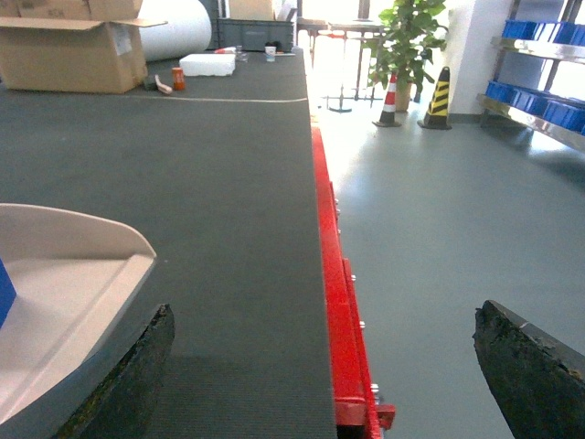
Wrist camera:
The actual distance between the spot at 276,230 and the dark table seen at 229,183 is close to 21.2 cm.
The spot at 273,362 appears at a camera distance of 36.5 cm.
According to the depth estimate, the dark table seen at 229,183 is 75.0 cm from the camera.
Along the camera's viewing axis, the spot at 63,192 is 69.0 cm out.
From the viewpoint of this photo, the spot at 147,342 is 8.3 cm away.
